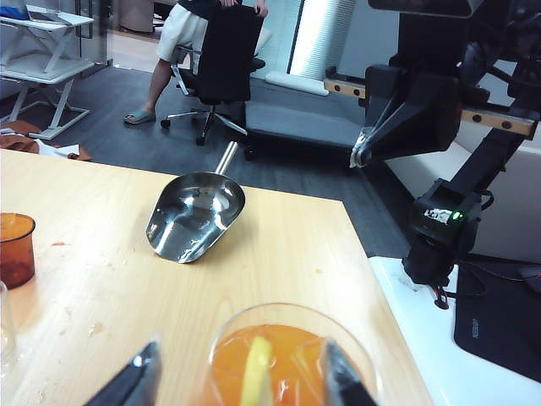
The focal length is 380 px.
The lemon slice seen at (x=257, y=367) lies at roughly 5.7 inches from the camera.
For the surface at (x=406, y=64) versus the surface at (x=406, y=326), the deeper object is the surface at (x=406, y=326).
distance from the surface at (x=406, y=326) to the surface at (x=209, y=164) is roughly 92.5 inches
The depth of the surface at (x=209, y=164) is 106.2 inches.
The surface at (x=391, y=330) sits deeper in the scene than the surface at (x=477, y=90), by 6.9 inches.
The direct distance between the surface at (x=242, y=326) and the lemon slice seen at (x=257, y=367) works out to 0.7 inches.
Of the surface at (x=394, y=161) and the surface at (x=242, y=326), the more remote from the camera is the surface at (x=394, y=161).
